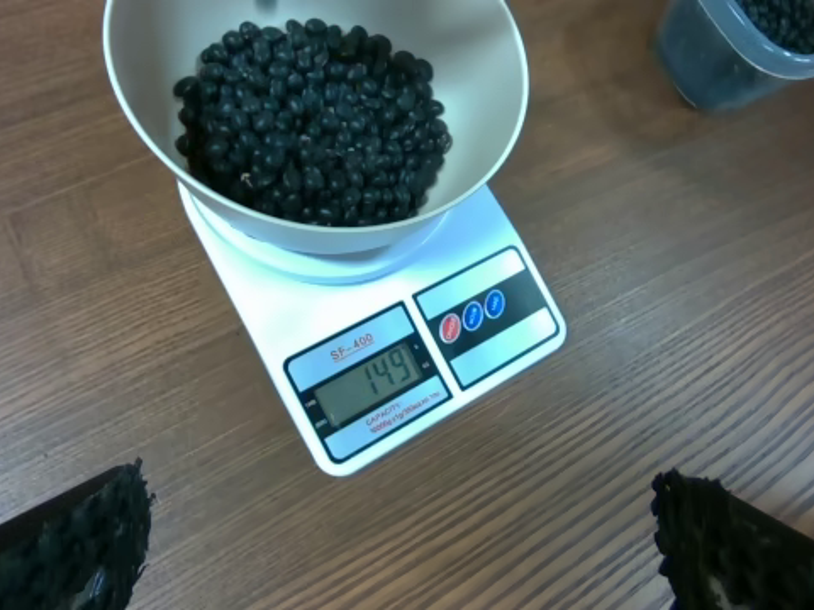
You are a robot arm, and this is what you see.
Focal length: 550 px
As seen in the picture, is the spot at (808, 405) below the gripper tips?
No.

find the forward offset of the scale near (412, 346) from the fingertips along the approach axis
16.8 cm.

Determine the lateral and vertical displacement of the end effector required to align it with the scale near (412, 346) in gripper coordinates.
0.3 cm to the left / 6.7 cm down.

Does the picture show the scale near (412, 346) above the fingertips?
Yes.

